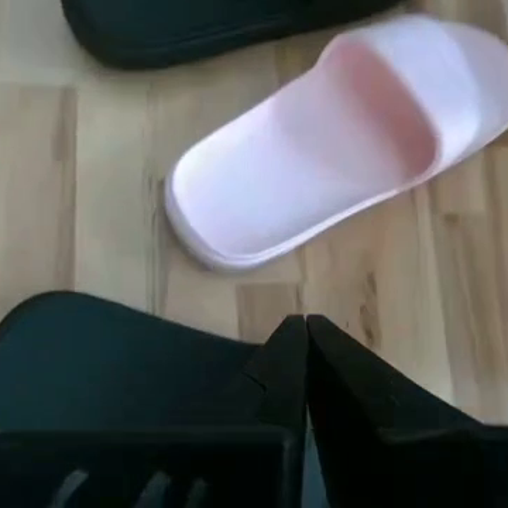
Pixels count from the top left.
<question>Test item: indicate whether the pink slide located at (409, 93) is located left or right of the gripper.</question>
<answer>The pink slide located at (409, 93)? right.</answer>
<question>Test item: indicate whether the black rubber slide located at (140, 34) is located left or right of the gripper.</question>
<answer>The black rubber slide located at (140, 34)? left.</answer>
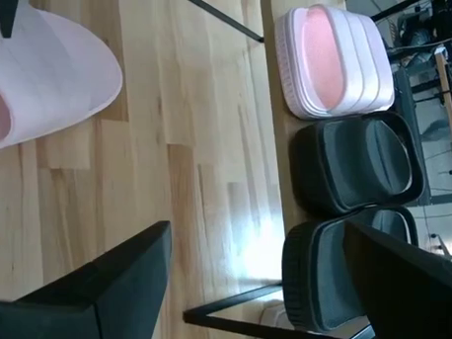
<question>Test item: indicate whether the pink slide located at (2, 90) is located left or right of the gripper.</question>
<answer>The pink slide located at (2, 90)? left.</answer>
